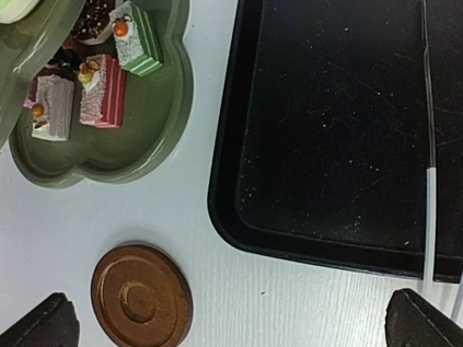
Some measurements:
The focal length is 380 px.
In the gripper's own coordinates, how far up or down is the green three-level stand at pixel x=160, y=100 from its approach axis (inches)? 1.6 down
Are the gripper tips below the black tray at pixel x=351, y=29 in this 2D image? Yes.
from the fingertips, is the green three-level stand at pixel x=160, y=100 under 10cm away No.
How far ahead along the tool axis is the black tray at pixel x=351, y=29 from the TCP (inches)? 9.3
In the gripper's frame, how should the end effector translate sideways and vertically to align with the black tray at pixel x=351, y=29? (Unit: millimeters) 100 right, then 31 up
